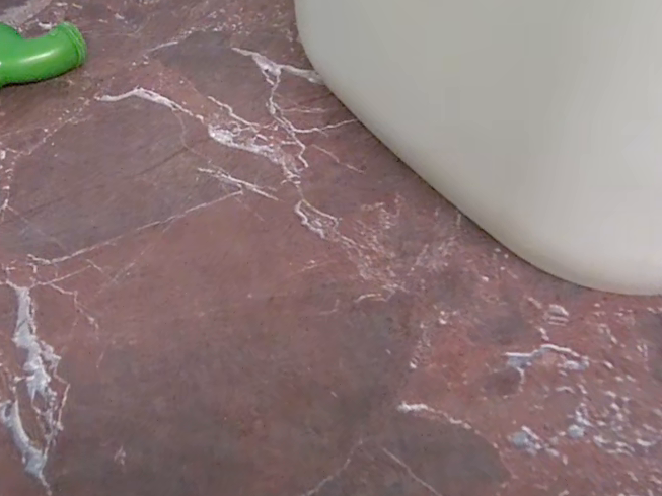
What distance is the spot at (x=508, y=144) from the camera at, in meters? Roughly 0.204 m
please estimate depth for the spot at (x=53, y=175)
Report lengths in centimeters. Roughly 25.9 cm
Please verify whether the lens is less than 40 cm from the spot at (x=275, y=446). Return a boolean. True
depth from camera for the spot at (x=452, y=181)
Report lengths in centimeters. Roughly 23.6 cm
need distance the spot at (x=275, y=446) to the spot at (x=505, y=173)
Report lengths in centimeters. Roughly 9.7 cm
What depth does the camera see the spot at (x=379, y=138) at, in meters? Roughly 0.262 m
